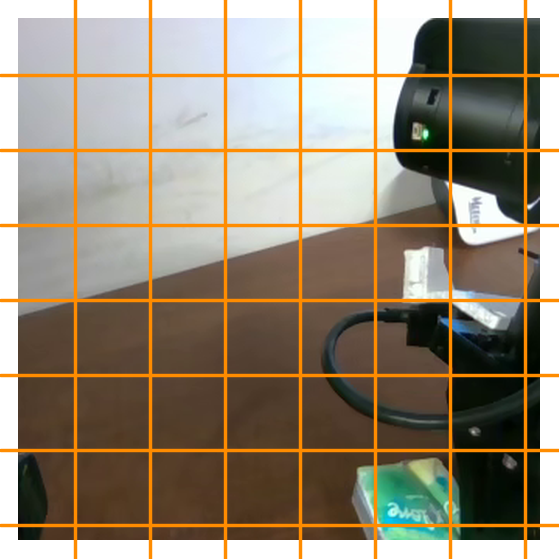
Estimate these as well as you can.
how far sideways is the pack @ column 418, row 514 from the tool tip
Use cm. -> right by 6.0 centimetres
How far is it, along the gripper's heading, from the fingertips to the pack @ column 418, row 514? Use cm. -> 10.1 centimetres
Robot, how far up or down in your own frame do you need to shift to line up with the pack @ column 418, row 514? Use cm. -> down by 12.7 centimetres
